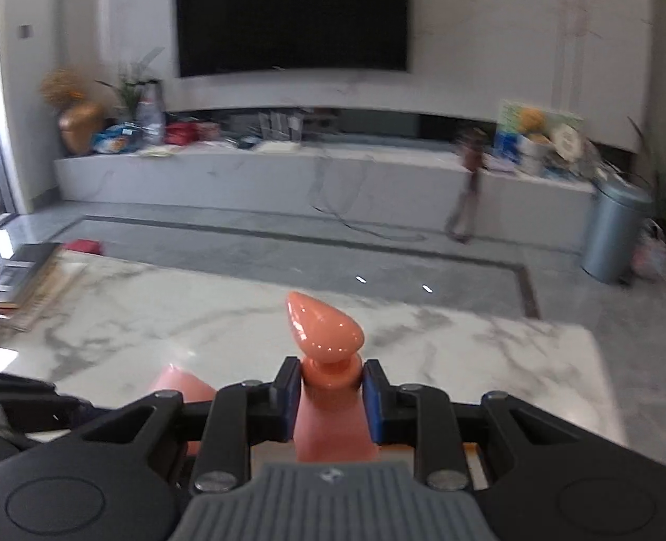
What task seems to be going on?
Picking up or moving a pink object
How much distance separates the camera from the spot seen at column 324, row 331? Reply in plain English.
I'd say 14 centimeters.
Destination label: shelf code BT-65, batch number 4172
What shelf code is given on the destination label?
BT-65
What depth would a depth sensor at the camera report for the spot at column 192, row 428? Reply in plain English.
The spot at column 192, row 428 sits about 8 centimeters away.
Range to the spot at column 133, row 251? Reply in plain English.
Looks like 164 centimeters.
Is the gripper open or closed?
Closed on an object
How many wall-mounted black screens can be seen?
One
